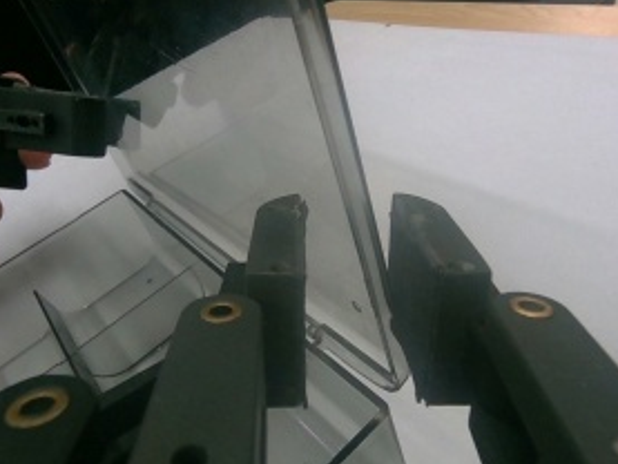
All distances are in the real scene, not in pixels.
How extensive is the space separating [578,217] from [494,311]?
0.518 ft

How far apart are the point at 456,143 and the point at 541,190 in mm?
61

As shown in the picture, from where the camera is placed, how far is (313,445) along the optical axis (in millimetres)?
159

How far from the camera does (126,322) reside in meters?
0.231

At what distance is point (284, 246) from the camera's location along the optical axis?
8.4 cm

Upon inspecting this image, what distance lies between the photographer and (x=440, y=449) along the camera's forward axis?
14.7cm

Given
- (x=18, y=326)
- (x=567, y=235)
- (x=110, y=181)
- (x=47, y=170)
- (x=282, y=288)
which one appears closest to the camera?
(x=282, y=288)

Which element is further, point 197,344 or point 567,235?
point 567,235

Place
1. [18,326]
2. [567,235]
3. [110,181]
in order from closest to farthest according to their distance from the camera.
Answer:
[567,235] → [18,326] → [110,181]

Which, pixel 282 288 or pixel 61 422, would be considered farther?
pixel 282 288

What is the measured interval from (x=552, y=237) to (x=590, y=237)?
14mm

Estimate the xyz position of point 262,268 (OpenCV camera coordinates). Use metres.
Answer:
(-0.007, 0.006, 0.076)

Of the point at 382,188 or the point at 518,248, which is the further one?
the point at 382,188

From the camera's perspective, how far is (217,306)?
71mm

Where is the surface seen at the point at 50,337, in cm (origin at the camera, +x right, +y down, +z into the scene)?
(-12.9, 5.3, 24.1)

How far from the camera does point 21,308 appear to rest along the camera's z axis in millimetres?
234

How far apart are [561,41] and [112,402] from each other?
36.1 cm

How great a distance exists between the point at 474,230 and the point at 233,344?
0.565 feet

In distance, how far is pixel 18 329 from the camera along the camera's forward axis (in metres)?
0.236

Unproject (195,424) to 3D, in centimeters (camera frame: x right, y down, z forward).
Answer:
(-1.2, 2.0, 5.0)

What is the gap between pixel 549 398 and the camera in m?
0.053

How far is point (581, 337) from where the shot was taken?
0.211 feet

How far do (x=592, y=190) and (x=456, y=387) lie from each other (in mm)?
173
